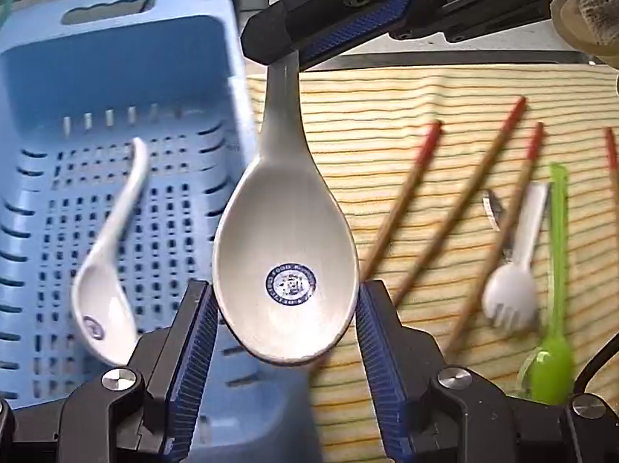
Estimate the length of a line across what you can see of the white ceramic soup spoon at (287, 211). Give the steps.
Physical span ≈ 3.6 cm
Edge pixels: (217, 232), (332, 198)
Apparent span = sqrt((332 - 217)^2 + (232 - 198)^2) = 120 px
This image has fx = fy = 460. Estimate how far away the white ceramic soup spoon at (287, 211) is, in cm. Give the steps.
Distance from the camera = focal length * physical span / apparent span = 460 * 3.6 / 120 = 13.8 cm
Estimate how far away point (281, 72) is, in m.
0.152
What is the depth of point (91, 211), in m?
0.277
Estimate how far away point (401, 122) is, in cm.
30.1
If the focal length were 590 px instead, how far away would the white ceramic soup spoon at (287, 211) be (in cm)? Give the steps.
Distance from the camera = focal length * physical span / apparent span = 590 * 3.6 / 120 = 17.7 cm
